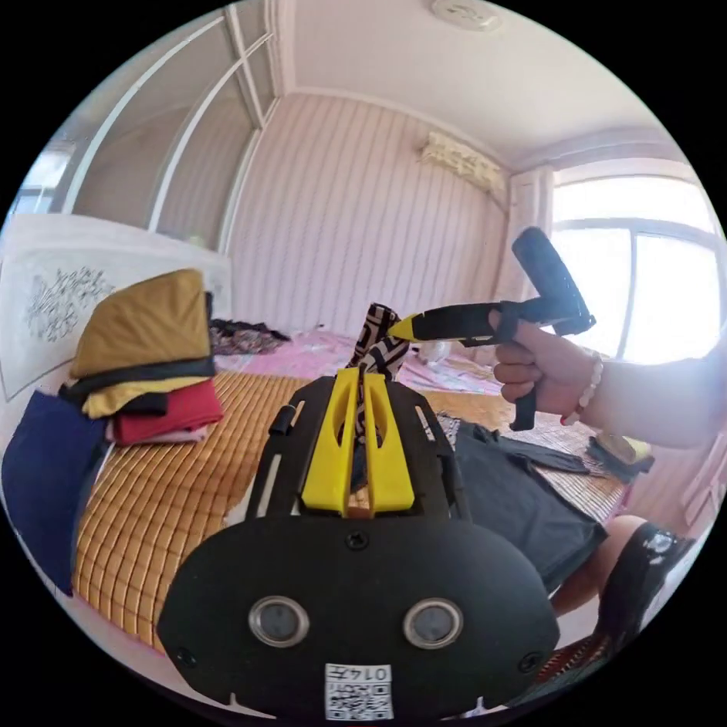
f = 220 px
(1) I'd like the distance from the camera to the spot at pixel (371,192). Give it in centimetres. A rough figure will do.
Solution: Around 178 centimetres
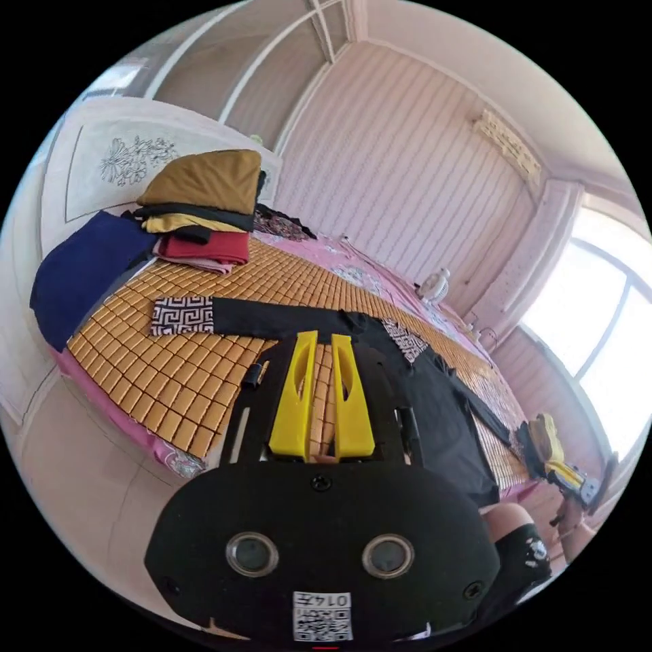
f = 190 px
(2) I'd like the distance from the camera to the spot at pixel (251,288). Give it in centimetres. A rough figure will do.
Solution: Around 58 centimetres
